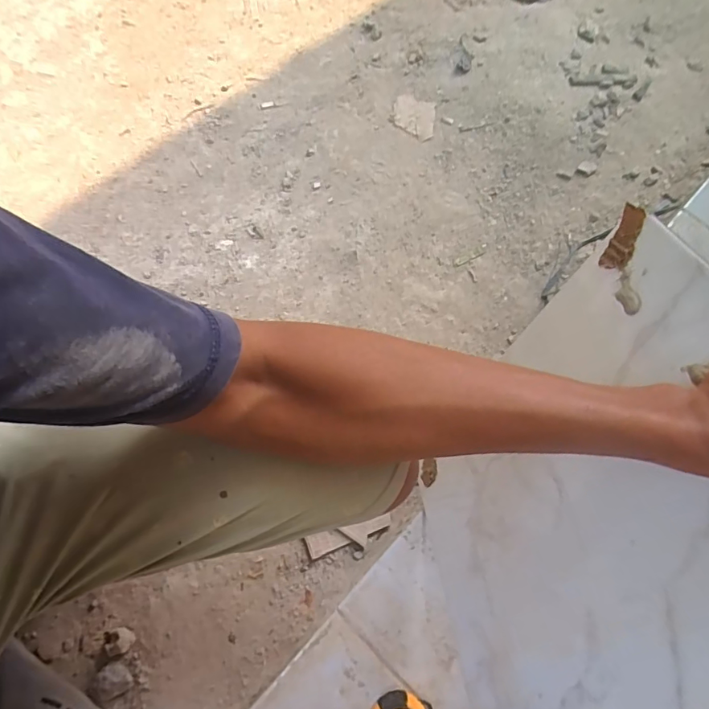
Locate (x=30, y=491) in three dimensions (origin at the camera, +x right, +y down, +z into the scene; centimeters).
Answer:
(-22.5, 9.5, 32.3)

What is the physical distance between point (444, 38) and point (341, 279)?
647mm

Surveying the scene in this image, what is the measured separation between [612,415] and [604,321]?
0.566ft

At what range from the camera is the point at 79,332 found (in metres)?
0.179

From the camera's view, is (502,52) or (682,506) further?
(502,52)

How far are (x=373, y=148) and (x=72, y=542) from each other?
2.581ft

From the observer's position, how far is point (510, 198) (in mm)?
850

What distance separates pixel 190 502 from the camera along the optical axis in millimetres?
319

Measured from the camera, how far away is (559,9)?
3.542 ft

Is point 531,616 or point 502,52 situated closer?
point 531,616

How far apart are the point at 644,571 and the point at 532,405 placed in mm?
171

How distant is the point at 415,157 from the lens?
85.6 cm

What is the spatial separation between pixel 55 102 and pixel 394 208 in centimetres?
68.5

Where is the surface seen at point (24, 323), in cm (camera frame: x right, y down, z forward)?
(-11.7, -1.1, 16.5)

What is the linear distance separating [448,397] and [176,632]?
526 mm

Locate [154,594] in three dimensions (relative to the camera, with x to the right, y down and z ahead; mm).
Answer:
(-254, 305, 593)

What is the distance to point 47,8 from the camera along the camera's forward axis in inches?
40.91

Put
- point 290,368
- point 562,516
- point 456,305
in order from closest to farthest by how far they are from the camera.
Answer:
point 290,368 → point 562,516 → point 456,305

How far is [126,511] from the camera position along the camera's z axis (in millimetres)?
326

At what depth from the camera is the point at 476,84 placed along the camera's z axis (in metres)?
0.946

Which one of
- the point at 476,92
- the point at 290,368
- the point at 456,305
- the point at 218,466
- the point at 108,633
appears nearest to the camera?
the point at 290,368

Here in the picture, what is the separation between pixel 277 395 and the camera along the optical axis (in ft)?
0.870
